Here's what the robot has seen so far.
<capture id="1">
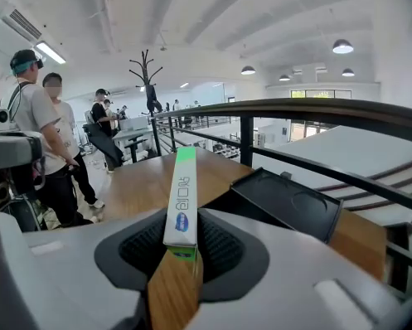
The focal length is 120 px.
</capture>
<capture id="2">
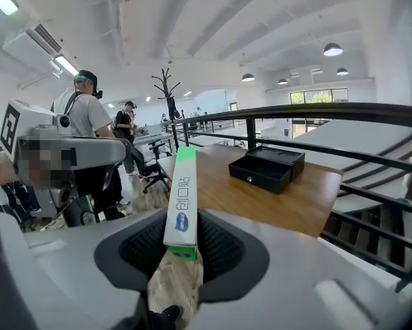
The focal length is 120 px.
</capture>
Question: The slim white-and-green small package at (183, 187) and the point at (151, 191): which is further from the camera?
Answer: The point at (151, 191).

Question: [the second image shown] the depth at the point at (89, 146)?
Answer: 0.09m.

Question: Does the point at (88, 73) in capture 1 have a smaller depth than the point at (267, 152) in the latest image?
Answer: No.

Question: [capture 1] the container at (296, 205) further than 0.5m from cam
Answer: No.

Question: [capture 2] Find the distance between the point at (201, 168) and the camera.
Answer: 0.70m.

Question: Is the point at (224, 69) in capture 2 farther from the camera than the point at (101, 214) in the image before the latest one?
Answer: Yes.

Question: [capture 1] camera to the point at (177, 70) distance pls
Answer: 3.45m.

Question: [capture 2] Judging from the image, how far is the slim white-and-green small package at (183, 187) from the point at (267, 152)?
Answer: 0.59m.

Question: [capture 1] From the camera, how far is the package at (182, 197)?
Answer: 0.11m.

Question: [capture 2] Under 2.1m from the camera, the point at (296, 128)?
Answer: No.

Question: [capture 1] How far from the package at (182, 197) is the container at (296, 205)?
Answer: 0.26m.

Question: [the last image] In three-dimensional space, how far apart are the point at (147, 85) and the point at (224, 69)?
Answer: 3.22m.

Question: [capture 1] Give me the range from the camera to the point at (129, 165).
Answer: 0.66m.

